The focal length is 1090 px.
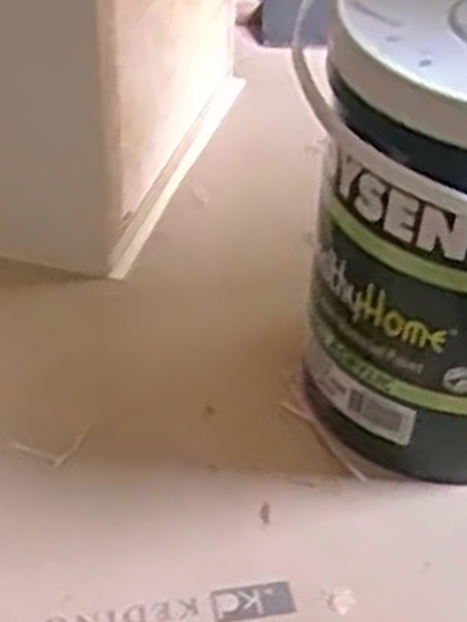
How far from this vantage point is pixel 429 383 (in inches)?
20.65

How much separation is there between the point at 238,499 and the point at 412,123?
0.21 metres

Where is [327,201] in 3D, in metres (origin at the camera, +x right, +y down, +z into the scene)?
(0.044, -0.051, 0.523)

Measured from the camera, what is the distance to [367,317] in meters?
0.52

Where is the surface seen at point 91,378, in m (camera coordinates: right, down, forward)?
(-0.080, 0.039, 0.620)

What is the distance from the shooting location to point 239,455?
575 millimetres

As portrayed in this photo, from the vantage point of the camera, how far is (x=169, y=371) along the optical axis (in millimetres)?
624

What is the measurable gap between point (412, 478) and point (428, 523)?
2.8 centimetres

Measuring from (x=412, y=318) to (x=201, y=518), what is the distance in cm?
14.5

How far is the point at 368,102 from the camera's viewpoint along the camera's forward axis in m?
0.46

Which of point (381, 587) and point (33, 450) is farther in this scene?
point (33, 450)

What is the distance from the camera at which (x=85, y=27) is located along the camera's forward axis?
584 mm

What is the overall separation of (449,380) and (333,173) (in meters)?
0.11

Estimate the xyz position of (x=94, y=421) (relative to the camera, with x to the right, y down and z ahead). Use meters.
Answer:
(-0.076, 0.061, 0.597)

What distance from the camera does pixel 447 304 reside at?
49.3cm

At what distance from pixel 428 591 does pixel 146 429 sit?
0.18 m

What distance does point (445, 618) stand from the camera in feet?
1.63

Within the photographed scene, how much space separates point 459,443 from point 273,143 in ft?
1.11

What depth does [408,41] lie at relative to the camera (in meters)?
0.47
